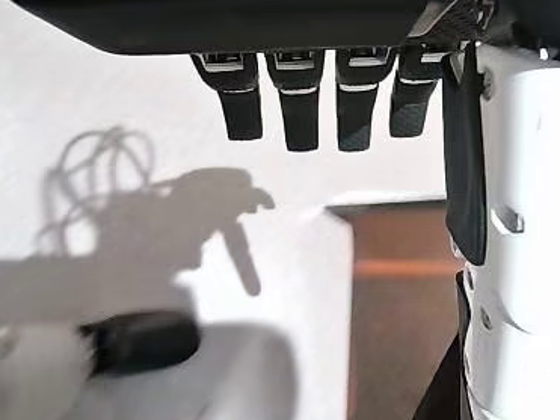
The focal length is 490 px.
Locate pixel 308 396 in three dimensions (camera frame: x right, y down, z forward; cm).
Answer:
(3.3, 20.8, 56.1)

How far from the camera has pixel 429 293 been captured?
0.616 metres

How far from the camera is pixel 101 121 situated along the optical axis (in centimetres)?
57.4

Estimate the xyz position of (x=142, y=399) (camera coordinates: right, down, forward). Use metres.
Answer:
(-0.138, 0.192, 0.527)

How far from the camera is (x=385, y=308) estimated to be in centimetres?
59.9

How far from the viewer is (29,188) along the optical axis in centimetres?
54.5

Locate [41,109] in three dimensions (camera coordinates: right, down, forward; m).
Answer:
(-0.261, -0.112, 0.563)

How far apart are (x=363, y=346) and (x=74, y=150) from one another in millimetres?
396

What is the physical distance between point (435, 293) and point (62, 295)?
1.405ft

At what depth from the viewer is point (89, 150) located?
56.5 cm

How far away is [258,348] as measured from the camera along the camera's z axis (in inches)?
22.06

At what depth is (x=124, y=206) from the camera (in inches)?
22.11

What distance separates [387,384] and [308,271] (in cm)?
16.1

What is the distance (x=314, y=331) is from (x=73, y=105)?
376 millimetres

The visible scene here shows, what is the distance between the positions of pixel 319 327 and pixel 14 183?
365mm

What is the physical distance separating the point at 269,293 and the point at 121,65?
0.319 meters

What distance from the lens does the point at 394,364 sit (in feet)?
1.928

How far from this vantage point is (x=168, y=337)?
524 millimetres
